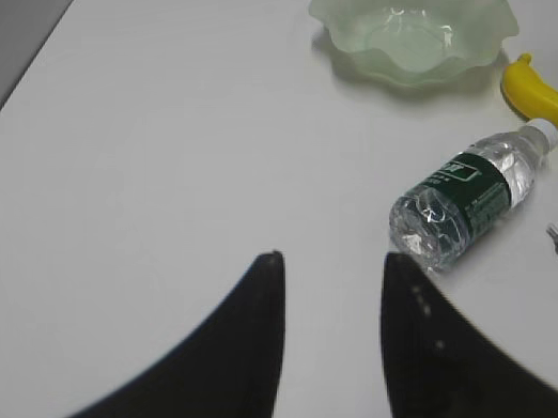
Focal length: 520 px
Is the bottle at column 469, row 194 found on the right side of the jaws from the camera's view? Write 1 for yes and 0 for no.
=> 1
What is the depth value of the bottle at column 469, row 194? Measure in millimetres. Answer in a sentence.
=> Seen from the camera, the bottle at column 469, row 194 lies at a depth of 378 millimetres.
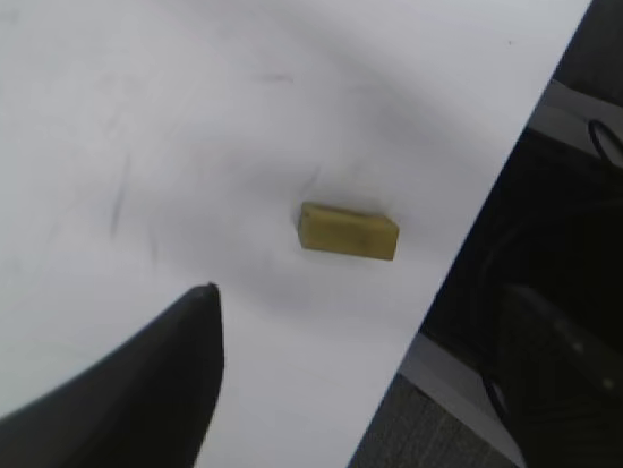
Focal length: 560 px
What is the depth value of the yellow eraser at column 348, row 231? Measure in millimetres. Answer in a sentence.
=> Seen from the camera, the yellow eraser at column 348, row 231 lies at a depth of 188 millimetres.
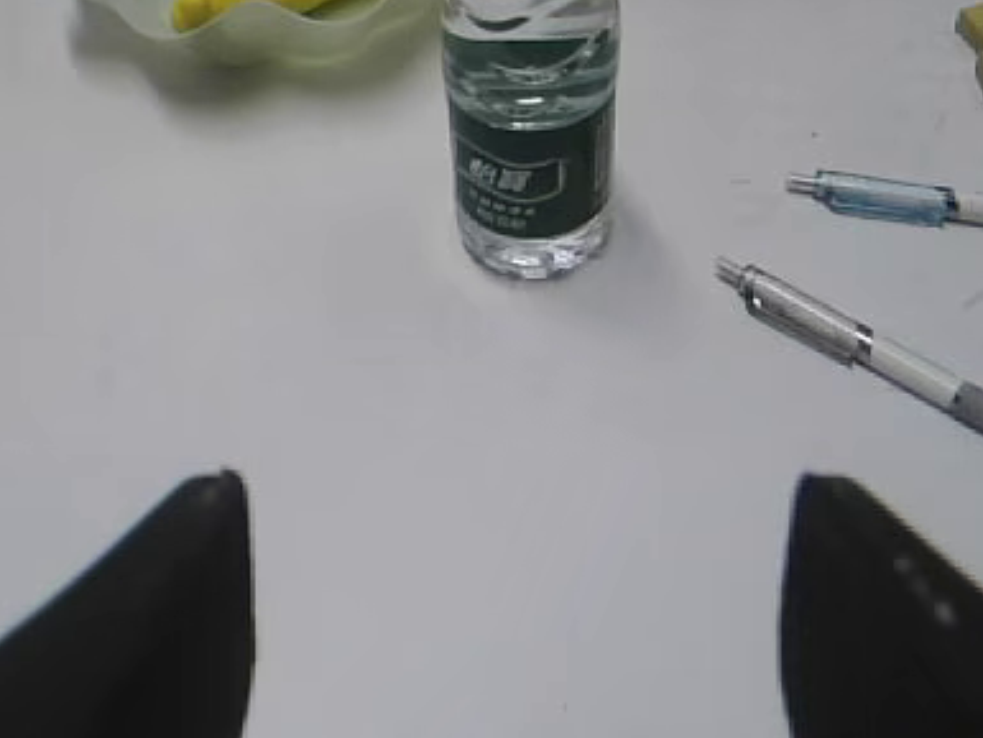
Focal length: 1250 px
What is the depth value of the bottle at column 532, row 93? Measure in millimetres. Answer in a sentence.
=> Seen from the camera, the bottle at column 532, row 93 lies at a depth of 391 millimetres.
